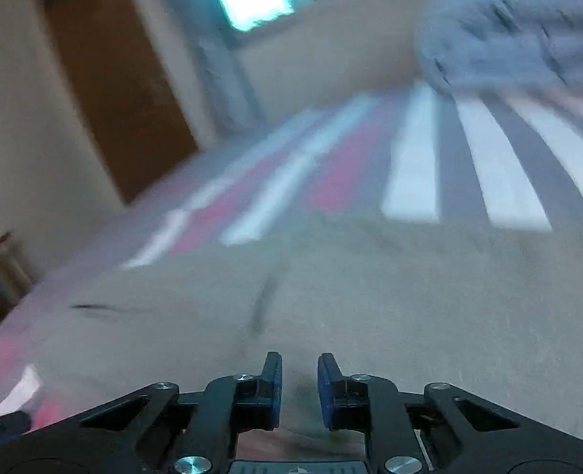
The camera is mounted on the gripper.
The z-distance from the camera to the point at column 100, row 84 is 1.87 m.
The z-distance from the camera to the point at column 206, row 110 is 1.79 m.
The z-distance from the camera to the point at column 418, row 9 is 1.27 m.
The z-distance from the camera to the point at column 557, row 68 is 0.56 m.
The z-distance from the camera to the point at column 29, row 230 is 1.67 m.
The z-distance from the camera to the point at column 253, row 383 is 0.09 m.
